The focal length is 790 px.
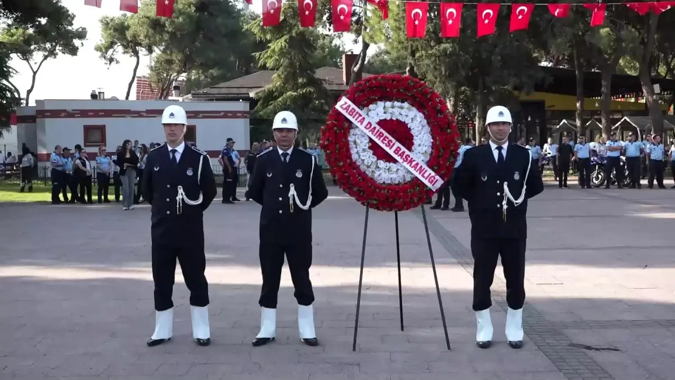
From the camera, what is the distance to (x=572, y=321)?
770cm

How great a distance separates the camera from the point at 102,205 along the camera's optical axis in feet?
73.9

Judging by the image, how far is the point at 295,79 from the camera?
1559 inches

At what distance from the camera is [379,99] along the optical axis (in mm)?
6949

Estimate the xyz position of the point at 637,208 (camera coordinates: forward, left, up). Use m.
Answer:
(19.67, -7.43, -0.45)

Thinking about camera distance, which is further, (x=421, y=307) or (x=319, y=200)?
(x=421, y=307)

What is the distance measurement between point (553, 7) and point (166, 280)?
1759cm

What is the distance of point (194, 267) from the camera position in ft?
22.4

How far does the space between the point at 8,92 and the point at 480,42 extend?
18.0 meters

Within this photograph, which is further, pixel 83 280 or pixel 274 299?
pixel 83 280

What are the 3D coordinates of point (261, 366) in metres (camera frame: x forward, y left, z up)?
(6.25, 0.60, -1.39)

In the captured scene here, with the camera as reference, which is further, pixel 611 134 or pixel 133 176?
pixel 611 134

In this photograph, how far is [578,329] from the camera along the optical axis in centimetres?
740

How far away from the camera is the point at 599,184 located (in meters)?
28.0

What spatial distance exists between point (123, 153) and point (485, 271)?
50.3 feet

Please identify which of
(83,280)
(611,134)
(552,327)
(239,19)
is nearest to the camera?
(552,327)

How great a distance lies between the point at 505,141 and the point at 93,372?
3.81 meters

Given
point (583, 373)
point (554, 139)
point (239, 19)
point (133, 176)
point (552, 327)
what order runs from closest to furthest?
point (583, 373), point (552, 327), point (133, 176), point (554, 139), point (239, 19)

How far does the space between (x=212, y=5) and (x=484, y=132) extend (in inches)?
1157

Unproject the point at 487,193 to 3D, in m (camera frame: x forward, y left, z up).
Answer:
(6.68, -1.27, -0.03)

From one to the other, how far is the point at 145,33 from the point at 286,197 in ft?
171

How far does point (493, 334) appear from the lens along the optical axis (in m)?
7.11

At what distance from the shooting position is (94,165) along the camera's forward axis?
30594mm
